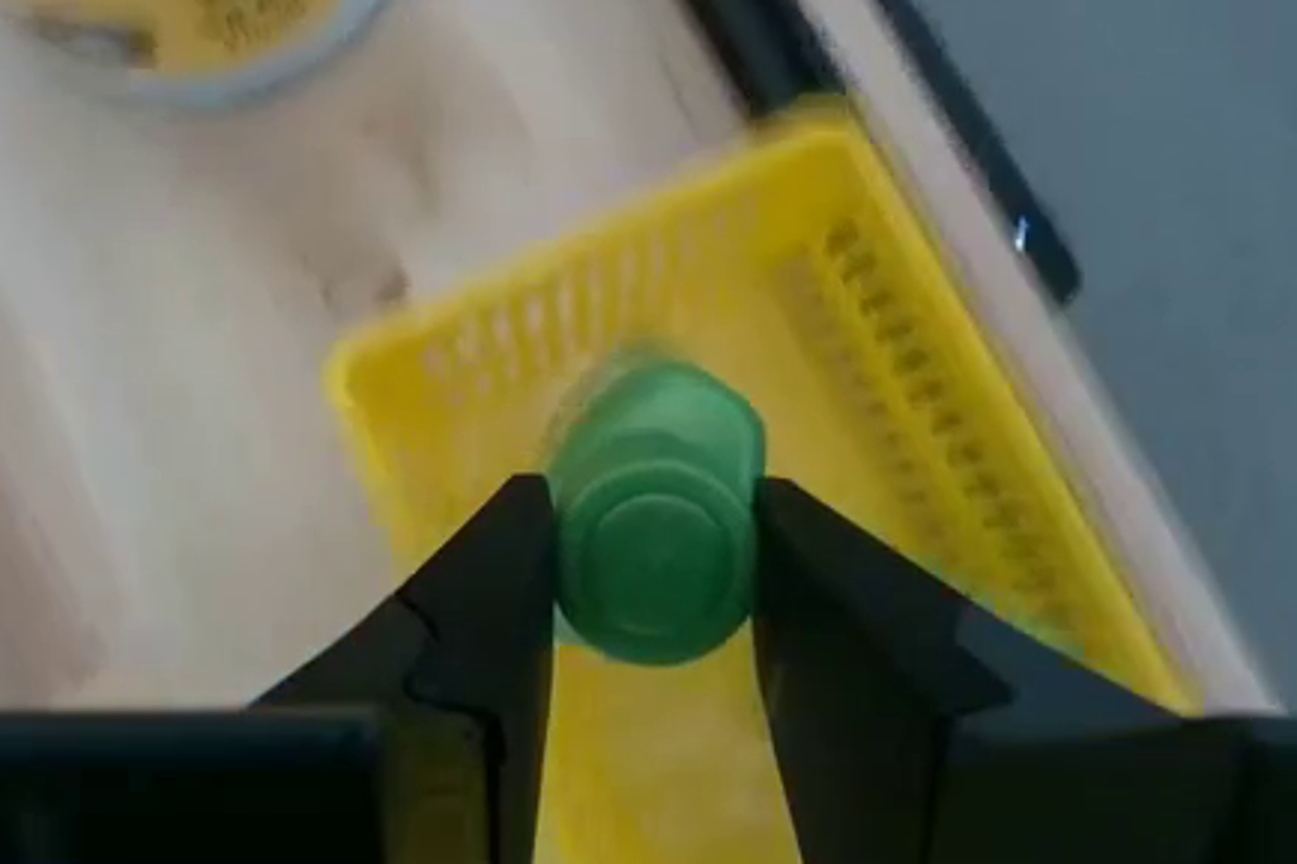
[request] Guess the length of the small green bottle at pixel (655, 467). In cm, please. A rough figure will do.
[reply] 3 cm
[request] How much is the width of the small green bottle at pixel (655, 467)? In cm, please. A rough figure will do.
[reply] 2 cm
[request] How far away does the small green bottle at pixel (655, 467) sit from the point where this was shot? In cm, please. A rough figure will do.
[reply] 10 cm
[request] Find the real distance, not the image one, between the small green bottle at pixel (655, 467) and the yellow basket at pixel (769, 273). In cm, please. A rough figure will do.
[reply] 14 cm
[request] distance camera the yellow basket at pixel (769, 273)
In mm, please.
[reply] 227 mm
